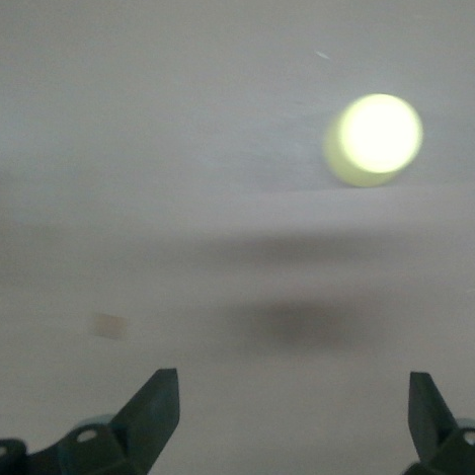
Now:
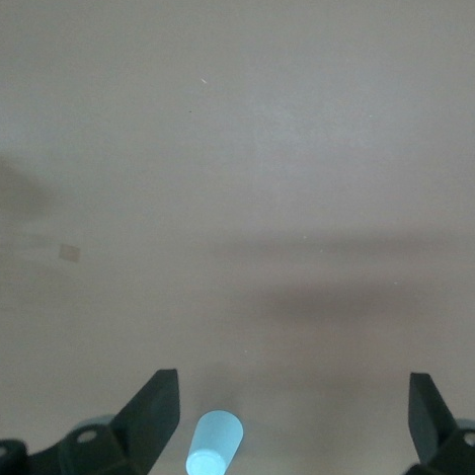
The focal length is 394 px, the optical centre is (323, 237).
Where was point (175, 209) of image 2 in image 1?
[271, 254]
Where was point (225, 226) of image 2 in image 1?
[347, 279]
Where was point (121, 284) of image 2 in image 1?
[182, 371]
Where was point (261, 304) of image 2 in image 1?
[399, 396]
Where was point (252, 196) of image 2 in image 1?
[391, 233]
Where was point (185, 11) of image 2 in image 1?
out of view
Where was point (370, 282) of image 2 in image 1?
out of view
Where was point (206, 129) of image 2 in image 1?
[322, 129]
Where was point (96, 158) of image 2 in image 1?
[147, 177]
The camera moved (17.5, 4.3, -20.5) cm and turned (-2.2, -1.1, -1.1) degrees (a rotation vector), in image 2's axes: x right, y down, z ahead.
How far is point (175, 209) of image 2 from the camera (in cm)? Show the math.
In image 1: (271, 254)
Lens distortion: small
Without the rotation = (271, 254) rotated by (2.2, 1.1, 1.1) degrees = (279, 238)
Shift in x = 279 - 175 = 104 px
Pixels from centre = 279 - 323 = -44 px
Depth = (focal length · move right - pixels from centre · move ahead) / shift = (394 · 17.5 - (-44) · (-20.5)) / 104 = (6895 - 902) / 104 = 5993 / 104 = 57.6 cm
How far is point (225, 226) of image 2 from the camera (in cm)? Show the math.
In image 1: (347, 279)
Lens distortion: small
Without the rotation = (347, 279) rotated by (2.2, 1.1, 1.1) degrees = (354, 264)
Shift in x = 354 - 225 = 129 px
Pixels from centre = 354 - 323 = 31 px
Depth = (focal length · move right - pixels from centre · move ahead) / shift = (394 · 17.5 - 31 · (-20.5)) / 129 = (6895 - (-635.5)) / 129 = 7530.5 / 129 = 58.4 cm
